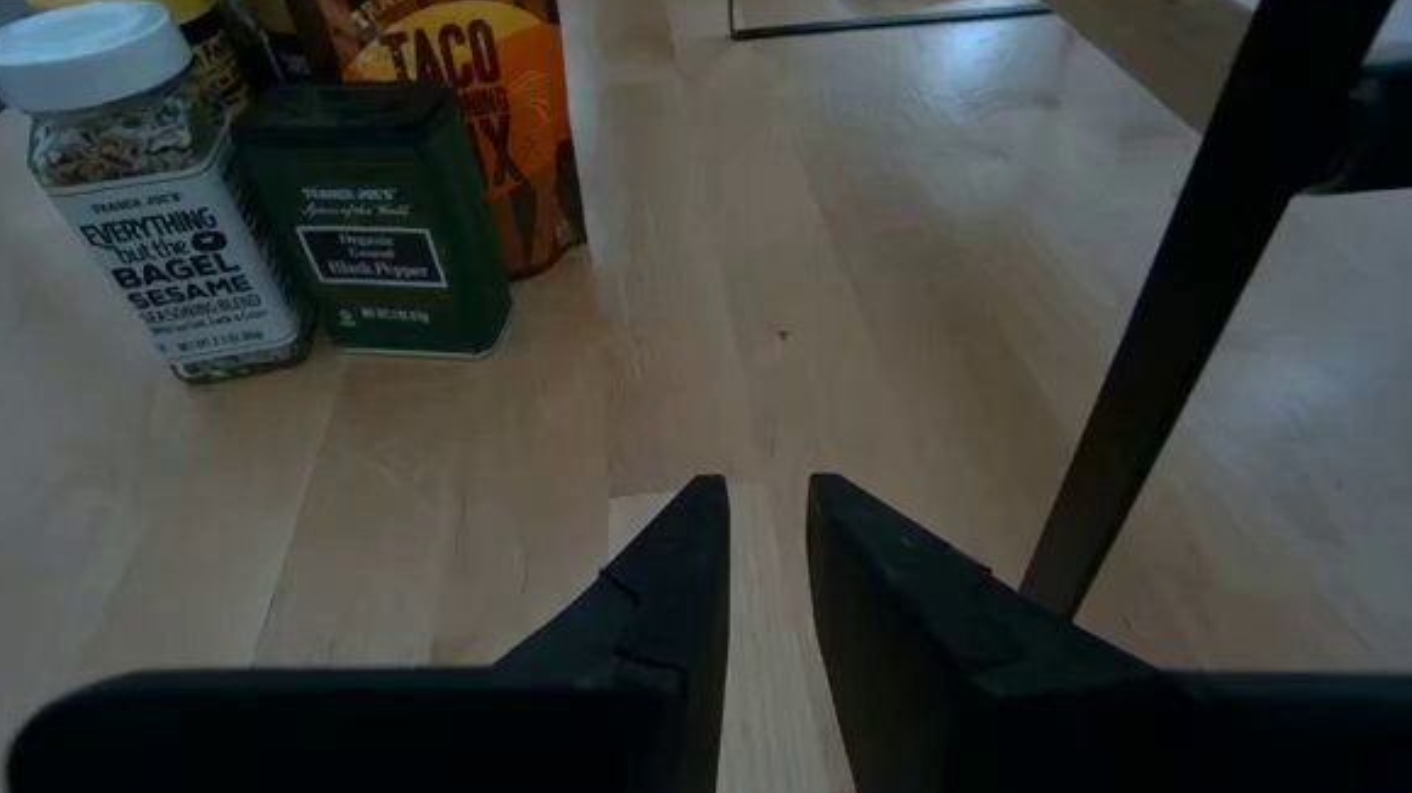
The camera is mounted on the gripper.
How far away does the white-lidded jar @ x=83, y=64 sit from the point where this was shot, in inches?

7.5 in

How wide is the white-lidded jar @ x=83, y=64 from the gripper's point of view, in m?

0.046 m

